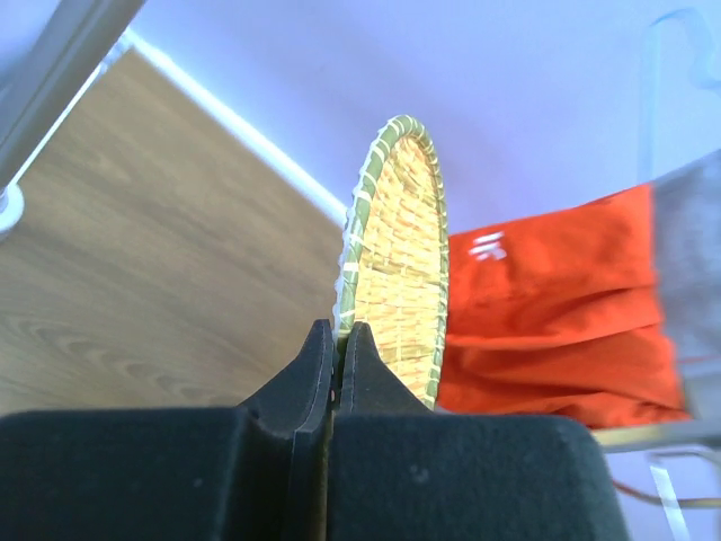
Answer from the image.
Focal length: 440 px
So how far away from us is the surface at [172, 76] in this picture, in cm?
50.6 centimeters.
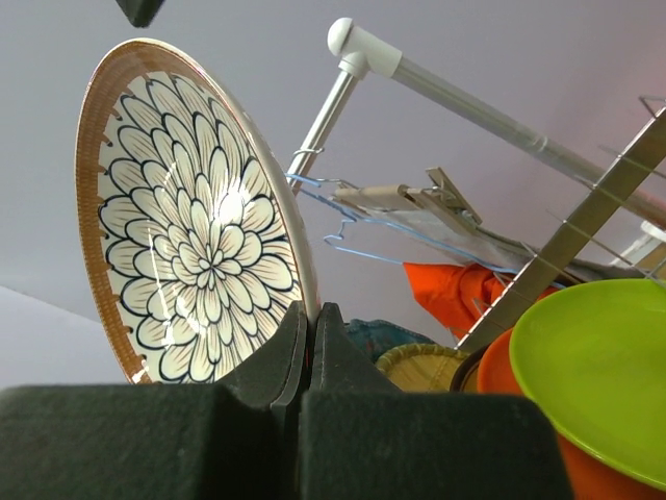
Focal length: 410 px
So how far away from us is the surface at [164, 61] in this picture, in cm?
15.8 centimeters.
